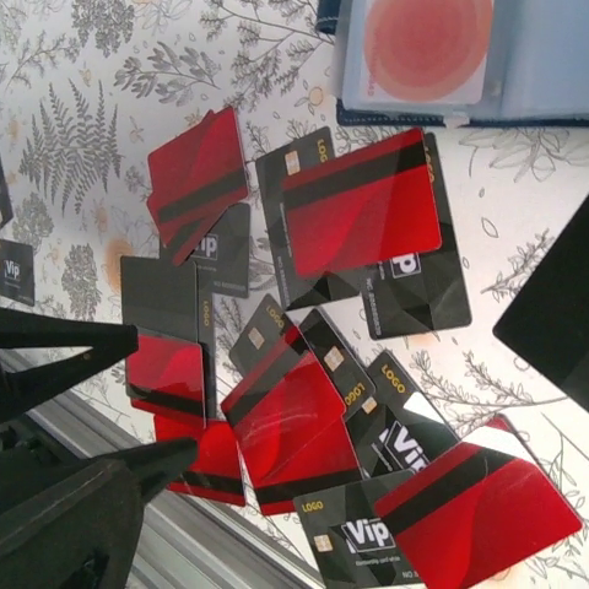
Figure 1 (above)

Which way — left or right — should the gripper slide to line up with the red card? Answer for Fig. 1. Right.
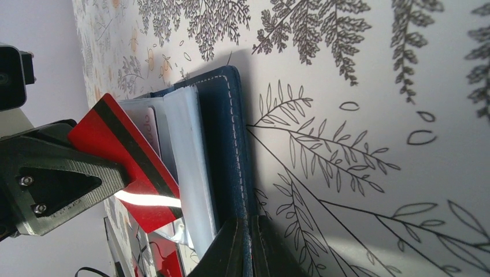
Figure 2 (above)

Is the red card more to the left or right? Left.
